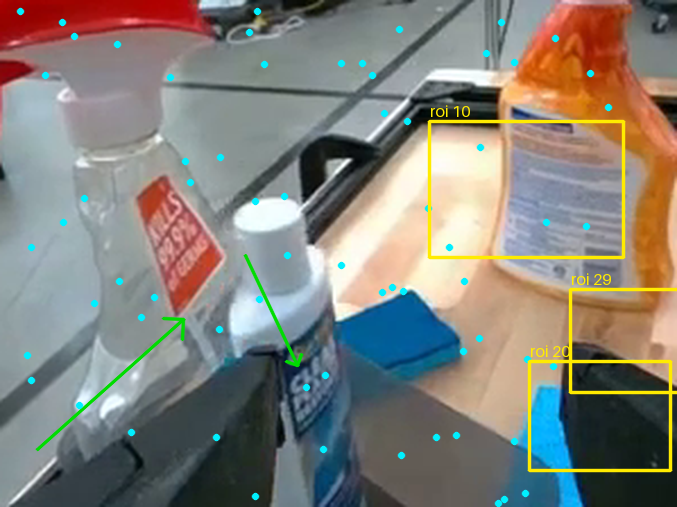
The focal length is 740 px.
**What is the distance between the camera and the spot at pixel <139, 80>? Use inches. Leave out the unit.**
10.2

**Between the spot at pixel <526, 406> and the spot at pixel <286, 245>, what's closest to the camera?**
spot at pixel <286, 245>

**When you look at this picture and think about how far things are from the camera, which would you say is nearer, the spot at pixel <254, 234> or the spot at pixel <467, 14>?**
spot at pixel <254, 234>

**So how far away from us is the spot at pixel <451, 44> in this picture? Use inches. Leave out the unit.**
153.1

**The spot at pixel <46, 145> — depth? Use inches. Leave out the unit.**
129.5

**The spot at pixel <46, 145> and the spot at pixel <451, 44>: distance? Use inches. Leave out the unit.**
82.5

